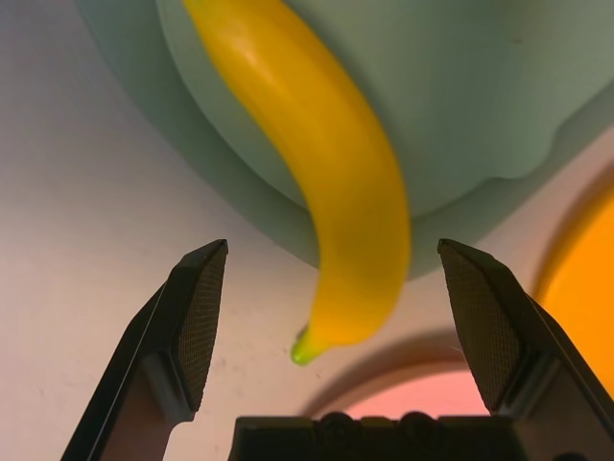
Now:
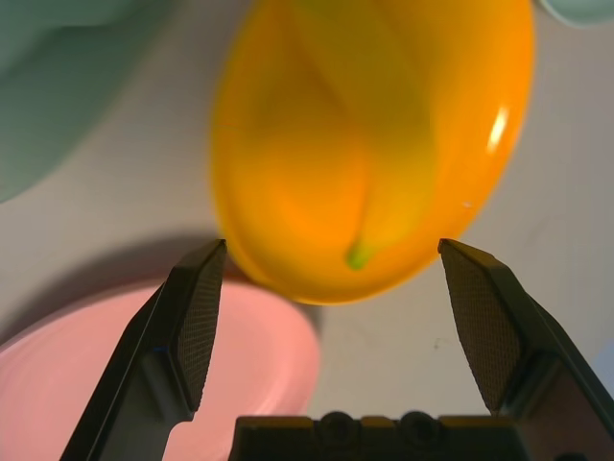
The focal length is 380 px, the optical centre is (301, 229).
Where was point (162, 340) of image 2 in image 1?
on the gripper
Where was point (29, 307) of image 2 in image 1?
[359, 371]
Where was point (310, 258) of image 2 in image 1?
hidden
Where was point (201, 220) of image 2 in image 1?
hidden
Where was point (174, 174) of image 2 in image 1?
hidden
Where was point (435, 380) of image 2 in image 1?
out of view
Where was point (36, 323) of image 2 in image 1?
[364, 386]
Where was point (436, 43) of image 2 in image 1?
out of view
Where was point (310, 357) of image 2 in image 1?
out of view
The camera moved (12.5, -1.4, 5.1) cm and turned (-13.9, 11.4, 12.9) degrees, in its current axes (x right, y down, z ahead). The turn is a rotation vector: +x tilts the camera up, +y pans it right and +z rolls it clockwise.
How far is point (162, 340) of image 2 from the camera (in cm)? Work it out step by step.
Same point in image 1: it moves with the camera, so can't triangulate
Depth ≈ 8.0 cm
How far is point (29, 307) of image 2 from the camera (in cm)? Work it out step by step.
Same point in image 1: (359, 371)
Lens distortion: small
Without the rotation = (359, 371) rotated by (13.9, -11.4, -12.9) degrees = (300, 265)
Disparity in x = 300 - 29 = 271 px
Pixels from centre = 300 - 301 = -1 px
Depth = (focal length × move right - pixels from centre × move ahead) / disparity = (380 × 12.5 - (-1) × 5.1) / 271 = (4750 - (-5.1)) / 271 = 4755.1 / 271 = 17.5 cm
